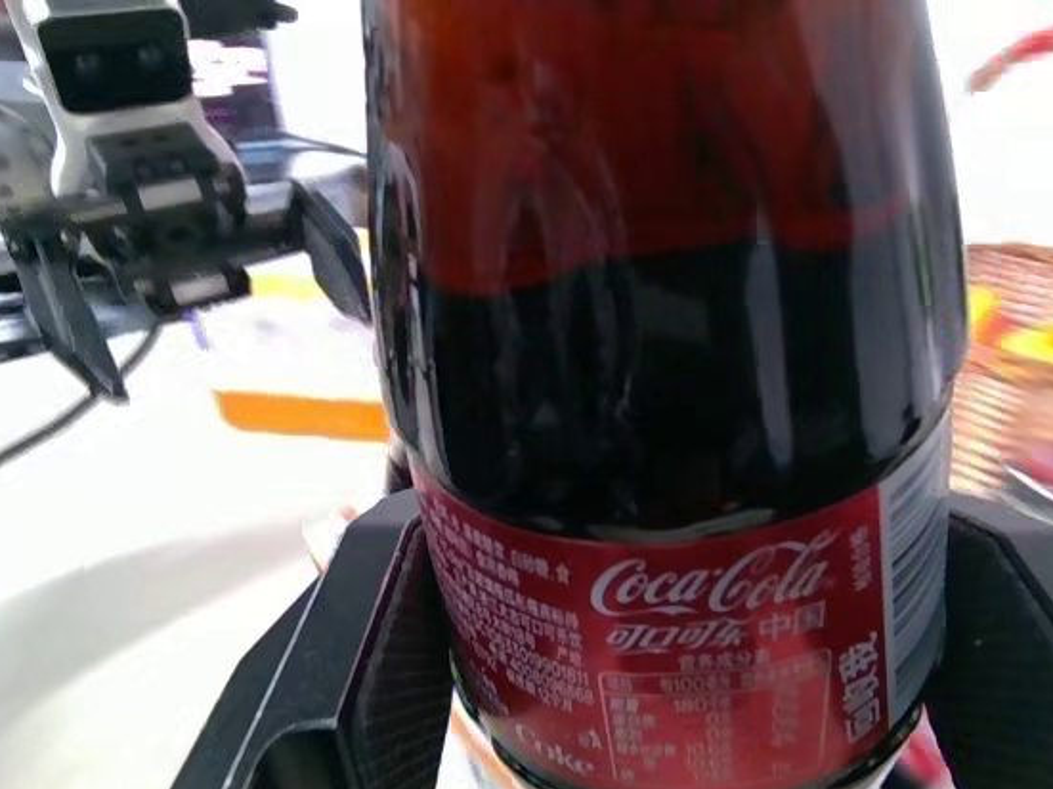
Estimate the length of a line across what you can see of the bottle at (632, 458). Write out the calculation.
Actual size ≈ 4.4 cm
Edge pixels: (409, 458), (946, 458)
Size in pixels = 946 − 409 = 537 px
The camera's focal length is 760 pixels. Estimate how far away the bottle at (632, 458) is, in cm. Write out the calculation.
Depth = focal length × actual size / size in pixels = 760 × 4.4 / 537 = 6.2 cm
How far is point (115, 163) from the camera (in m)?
0.234
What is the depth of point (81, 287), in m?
0.223
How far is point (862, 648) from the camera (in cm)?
6.1
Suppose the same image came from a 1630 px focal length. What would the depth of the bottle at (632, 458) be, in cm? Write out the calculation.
Depth = focal length × actual size / size in pixels = 1630 × 4.4 / 537 = 13.4 cm
